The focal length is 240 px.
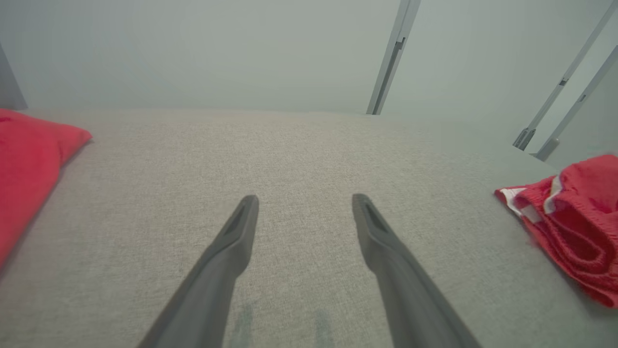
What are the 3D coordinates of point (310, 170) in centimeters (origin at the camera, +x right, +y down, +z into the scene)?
(0.2, -1.6, 26.1)

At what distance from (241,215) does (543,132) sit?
1619 mm

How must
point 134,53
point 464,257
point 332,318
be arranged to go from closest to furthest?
point 332,318 → point 464,257 → point 134,53

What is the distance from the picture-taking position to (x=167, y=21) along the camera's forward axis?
52.6 centimetres

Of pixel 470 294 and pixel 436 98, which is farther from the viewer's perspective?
pixel 436 98

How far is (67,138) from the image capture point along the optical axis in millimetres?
215

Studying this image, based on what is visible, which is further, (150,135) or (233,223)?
(150,135)

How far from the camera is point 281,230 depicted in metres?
0.191

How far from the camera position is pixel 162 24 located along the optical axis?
52.8cm

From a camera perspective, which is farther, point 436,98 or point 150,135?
point 436,98

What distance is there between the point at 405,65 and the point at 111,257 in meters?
0.893

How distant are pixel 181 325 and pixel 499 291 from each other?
0.784ft

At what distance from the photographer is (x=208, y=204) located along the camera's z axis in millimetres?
199

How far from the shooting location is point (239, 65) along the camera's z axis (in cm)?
62.9

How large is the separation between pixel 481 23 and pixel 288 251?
39.96 inches

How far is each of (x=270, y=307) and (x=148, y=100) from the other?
0.684m

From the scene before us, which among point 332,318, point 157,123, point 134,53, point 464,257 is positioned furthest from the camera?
point 134,53

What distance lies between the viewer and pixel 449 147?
39.8cm

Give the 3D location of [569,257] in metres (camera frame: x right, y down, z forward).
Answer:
(0.253, 0.070, 0.215)

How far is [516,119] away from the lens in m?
1.106

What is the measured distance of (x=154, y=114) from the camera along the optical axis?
328 mm

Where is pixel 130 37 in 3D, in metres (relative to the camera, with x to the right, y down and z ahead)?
(-0.408, -0.340, 0.523)

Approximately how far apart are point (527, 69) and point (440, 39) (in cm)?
50.8
